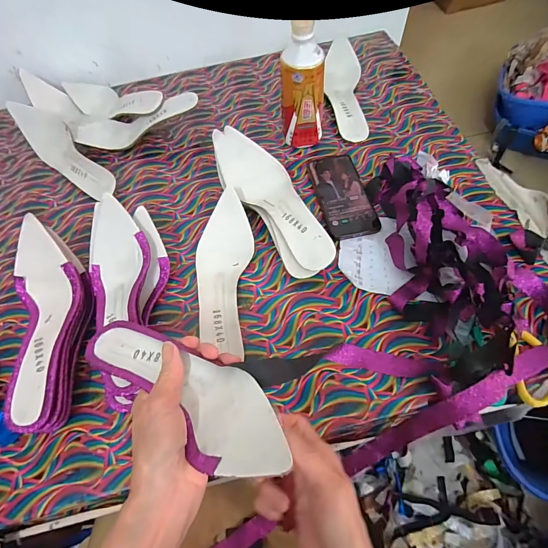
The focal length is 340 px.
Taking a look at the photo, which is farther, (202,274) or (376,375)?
(202,274)

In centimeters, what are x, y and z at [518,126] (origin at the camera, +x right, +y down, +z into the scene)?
(102.2, -61.7, 140.1)

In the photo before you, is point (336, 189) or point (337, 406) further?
point (336, 189)

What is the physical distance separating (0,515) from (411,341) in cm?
49.6

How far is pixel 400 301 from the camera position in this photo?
0.433m

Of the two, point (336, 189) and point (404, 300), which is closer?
point (404, 300)

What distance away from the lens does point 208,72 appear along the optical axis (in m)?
0.740

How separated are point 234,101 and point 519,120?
4.359ft

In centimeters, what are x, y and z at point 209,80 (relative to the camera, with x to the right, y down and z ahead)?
(-14.1, -42.2, 73.0)

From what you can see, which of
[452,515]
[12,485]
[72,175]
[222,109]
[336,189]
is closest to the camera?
[12,485]

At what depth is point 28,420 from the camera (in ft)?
1.190

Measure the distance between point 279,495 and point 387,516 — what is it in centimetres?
78.8

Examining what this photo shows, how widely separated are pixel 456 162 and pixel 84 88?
750mm

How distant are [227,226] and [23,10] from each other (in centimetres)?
59.9

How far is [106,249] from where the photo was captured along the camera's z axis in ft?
1.487

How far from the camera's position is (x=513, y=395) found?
38.8cm

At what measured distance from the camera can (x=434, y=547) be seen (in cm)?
85.4

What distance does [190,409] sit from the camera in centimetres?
29.5

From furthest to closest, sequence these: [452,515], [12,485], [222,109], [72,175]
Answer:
[452,515]
[222,109]
[72,175]
[12,485]

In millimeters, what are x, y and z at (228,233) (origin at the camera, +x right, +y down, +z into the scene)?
(-65, -58, 476)

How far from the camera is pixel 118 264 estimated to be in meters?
0.450

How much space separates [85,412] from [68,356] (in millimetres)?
70

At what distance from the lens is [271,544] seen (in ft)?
1.400
